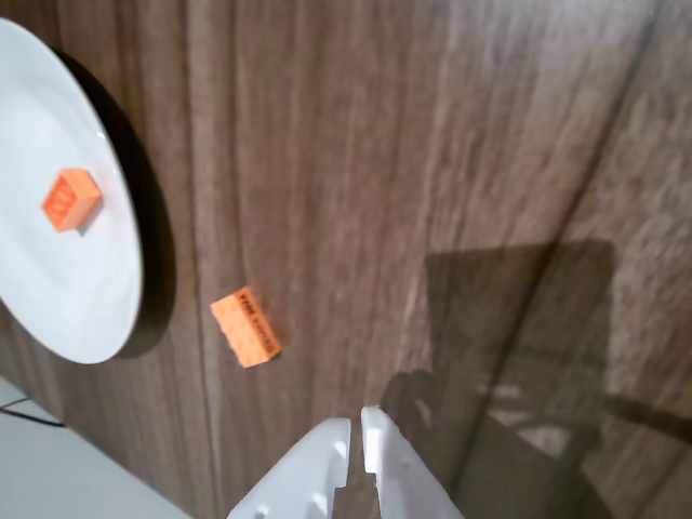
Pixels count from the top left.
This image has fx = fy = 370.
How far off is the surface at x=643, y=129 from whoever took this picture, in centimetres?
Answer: around 9.0 centimetres
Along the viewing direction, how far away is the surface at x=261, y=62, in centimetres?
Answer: around 13.7 centimetres
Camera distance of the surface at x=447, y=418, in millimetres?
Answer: around 145 millimetres
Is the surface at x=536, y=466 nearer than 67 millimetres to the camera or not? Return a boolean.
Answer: false
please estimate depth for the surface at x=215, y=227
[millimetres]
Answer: around 176 millimetres
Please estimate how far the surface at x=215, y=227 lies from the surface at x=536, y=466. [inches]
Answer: around 6.3 inches
